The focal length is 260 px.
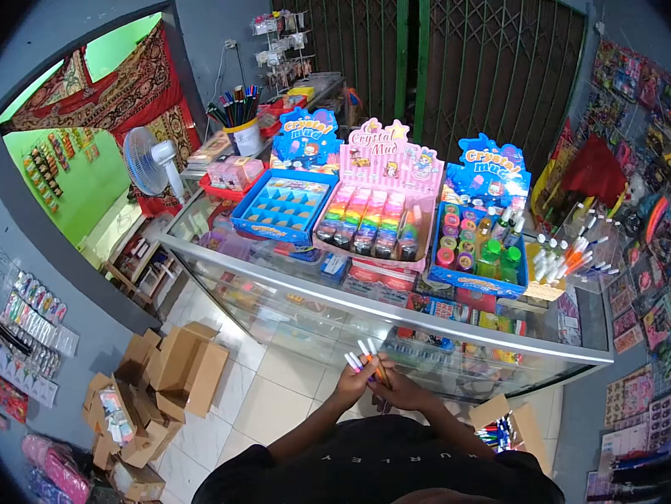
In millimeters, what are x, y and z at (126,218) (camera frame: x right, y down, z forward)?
(-1559, -254, 1452)

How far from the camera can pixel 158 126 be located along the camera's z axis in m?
1.27

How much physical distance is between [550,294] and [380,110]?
7.491 feet

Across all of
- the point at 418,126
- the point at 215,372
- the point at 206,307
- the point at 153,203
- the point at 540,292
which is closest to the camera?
the point at 540,292

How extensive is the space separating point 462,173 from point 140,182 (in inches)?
56.17

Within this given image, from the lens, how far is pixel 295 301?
795mm

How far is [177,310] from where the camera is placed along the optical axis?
5.681 feet

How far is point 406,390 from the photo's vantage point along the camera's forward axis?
44.7 centimetres

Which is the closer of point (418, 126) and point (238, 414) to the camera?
point (238, 414)

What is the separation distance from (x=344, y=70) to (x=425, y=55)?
30.29 inches

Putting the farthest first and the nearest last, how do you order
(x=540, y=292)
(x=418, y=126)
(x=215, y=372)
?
(x=418, y=126) → (x=215, y=372) → (x=540, y=292)

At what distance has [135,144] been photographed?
96.1 cm

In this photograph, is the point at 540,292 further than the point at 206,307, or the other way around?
the point at 206,307

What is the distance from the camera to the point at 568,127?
4.290ft

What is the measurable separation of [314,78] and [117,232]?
5.981 ft

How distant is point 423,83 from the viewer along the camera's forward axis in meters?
1.82

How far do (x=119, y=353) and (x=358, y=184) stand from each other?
185.6 centimetres

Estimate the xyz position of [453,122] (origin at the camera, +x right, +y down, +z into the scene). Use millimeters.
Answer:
(1096, -1221, 2015)

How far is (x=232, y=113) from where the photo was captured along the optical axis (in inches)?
35.39

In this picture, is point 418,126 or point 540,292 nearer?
point 540,292

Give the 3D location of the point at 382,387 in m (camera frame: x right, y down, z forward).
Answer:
(0.096, 0.277, 0.473)

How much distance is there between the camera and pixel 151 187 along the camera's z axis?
3.776 ft

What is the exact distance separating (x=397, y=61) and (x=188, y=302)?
2.66 meters
